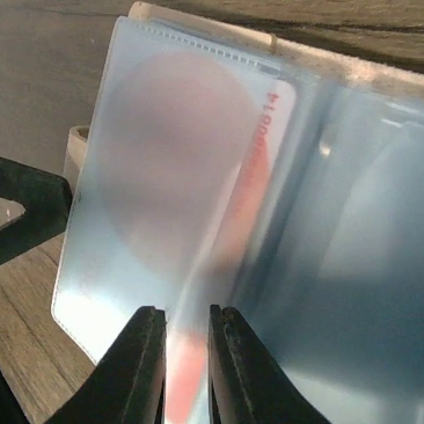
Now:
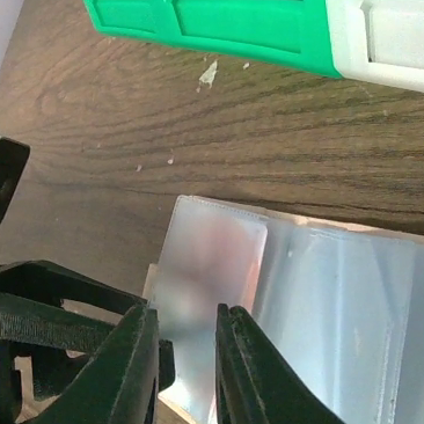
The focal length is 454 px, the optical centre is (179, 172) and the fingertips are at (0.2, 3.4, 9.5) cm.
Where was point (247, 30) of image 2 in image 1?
out of view
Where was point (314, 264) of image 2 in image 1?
[388, 196]
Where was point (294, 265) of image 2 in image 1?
[337, 184]
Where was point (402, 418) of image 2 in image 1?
out of view
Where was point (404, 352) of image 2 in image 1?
out of view
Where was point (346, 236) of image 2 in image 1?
out of view
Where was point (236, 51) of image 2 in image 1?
out of view
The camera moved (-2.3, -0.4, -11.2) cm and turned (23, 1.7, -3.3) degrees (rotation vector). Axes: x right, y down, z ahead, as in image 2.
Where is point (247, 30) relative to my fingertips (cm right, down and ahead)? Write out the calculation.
Match in image 1: out of view, so can't triangulate
Depth ~ 19.8 cm
Right of the camera = (x - centre x) * depth / focal length = (247 - 179) * 19.8 / 454 = 3.0 cm
Down from the camera = (y - centre y) * depth / focal length = (30 - 172) * 19.8 / 454 = -6.2 cm
Offset = (right, down, depth) - fingertips = (3.0, -6.2, 19.8) - (0.2, 3.4, 9.5) = (2.8, -9.6, 10.3) cm
Between the fingers? no
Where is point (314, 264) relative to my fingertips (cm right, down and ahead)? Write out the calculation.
Match in image 1: (388, 196)
Lens distortion: small
Without the rotation = (388, 196) rotated by (-23, -1.7, 3.3) degrees = (387, 405)
Parallax in y = 405 - 264 = 141 px
Pixels from centre = 405 - 172 = 233 px
Depth = (focal length * move down - pixels from centre * move ahead) / parallax = (454 * (-0.4) - 233 * (-11.2)) / 141 = (-181.6 - (-2609.6)) / 141 = 2428 / 141 = 17.2 cm
Right of the camera = (x - centre x) * depth / focal length = (314 - 179) * 17.2 / 454 = 5.1 cm
Down from the camera = (y - centre y) * depth / focal length = (264 - 172) * 17.2 / 454 = 3.5 cm
Offset = (right, down, depth) - fingertips = (5.1, 3.5, 17.2) - (0.2, 3.4, 9.5) = (4.9, 0.1, 7.7) cm
Between the fingers? no
